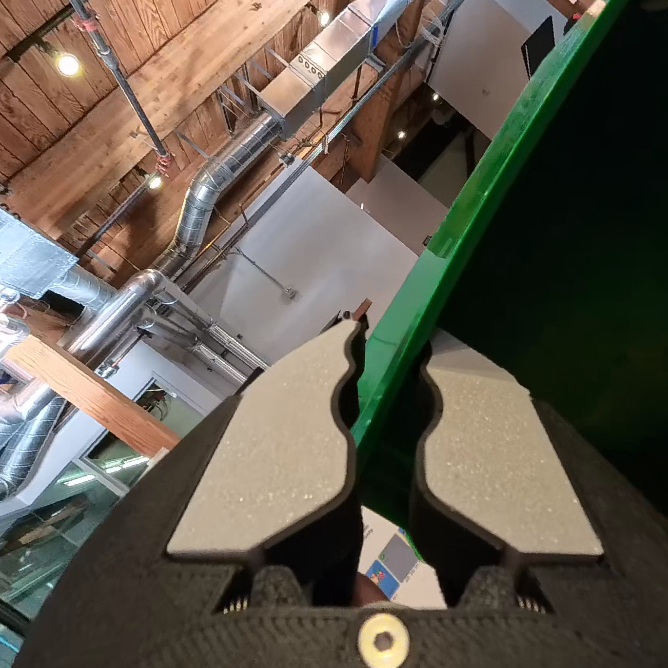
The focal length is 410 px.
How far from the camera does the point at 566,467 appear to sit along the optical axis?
70 mm

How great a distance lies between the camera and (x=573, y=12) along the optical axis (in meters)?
3.450

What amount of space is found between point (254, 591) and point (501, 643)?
1.30 inches

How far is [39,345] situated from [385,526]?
2.917 metres

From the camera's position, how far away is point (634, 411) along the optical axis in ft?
0.740

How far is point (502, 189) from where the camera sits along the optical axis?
0.107m

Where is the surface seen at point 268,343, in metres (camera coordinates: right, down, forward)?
(-0.690, 0.134, 4.779)

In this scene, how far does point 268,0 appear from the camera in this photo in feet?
10.838

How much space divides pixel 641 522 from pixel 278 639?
0.188ft

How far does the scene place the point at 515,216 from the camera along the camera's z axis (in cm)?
20.2

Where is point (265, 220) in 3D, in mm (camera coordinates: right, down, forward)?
(-737, -1287, 5027)

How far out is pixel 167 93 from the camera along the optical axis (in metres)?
3.128

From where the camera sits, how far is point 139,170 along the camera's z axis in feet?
12.261

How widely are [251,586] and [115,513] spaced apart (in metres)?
0.026

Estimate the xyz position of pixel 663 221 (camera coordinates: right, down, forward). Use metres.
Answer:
(0.181, -0.061, 0.207)

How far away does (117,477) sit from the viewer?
416.9 cm

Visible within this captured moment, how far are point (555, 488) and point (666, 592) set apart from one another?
2.0cm
